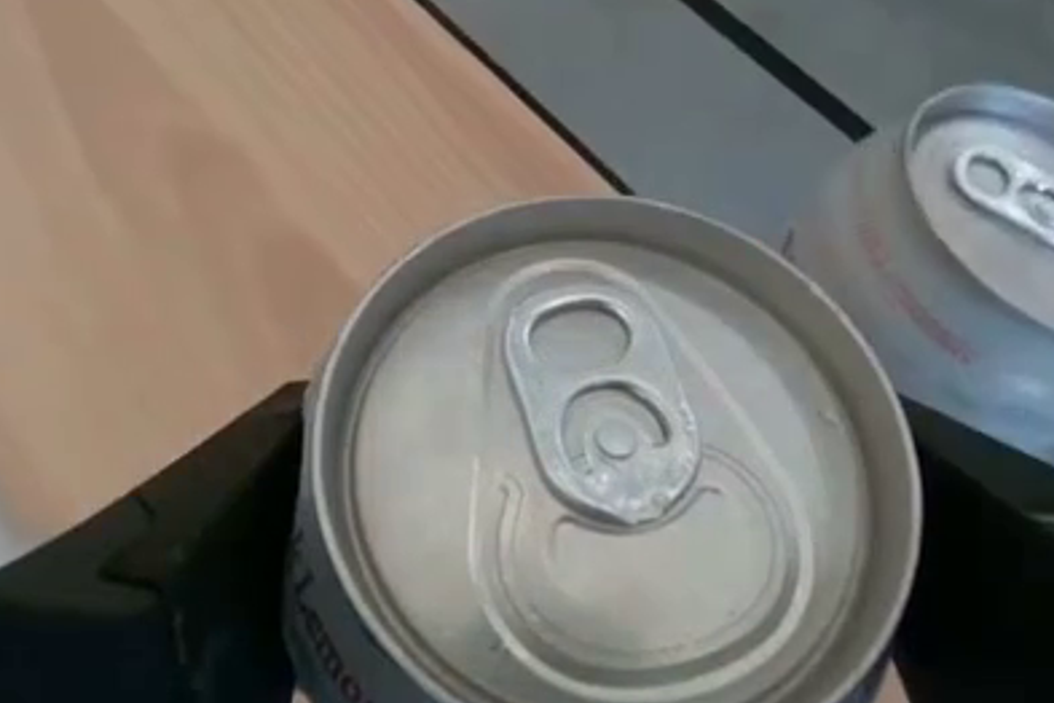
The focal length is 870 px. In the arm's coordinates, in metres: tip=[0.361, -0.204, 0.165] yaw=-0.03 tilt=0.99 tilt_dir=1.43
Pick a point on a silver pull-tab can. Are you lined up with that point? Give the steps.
Silver pull-tab can: pixel (604, 484)
Spot straight below the gripper: (588, 436)
Error right in the picture ≈ -0.006 m
Error up in the picture ≈ -0.016 m
Picture right, in the arm's axes = (cos(yaw), sin(yaw)) = (cos(-0.03), sin(-0.03)) = (1.000, -0.030)
Picture up, in the arm's axes = (-sin(yaw), cos(yaw)) = (0.030, 1.000)
Move = error right · picture right + error up · picture up = -0.006 · (1.000, -0.030) + (-0.016) · (0.030, 1.000) = (-0.006, -0.016) m
New position = tip + move = (0.361, -0.204) + (-0.006, -0.016) = (0.355, -0.220) m
Distance to move = √((-0.006)² + (-0.016)²) = 0.017 m
Lined up (within 0.02 m)? 0.017 < 0.02, so yes
